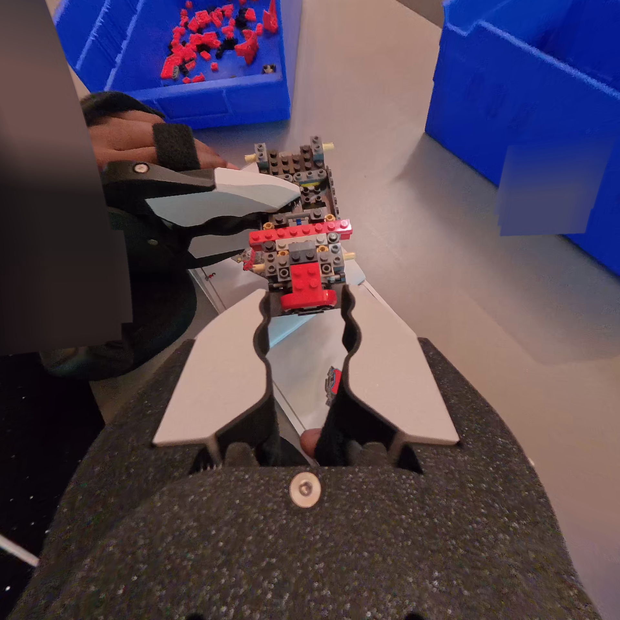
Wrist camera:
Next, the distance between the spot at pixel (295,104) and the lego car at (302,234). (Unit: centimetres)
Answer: 25.8 cm.
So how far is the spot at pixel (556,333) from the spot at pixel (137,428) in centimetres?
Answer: 28.8 cm.
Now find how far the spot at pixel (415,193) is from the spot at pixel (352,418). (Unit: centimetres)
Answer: 26.5 cm.
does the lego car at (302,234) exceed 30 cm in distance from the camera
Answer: No.
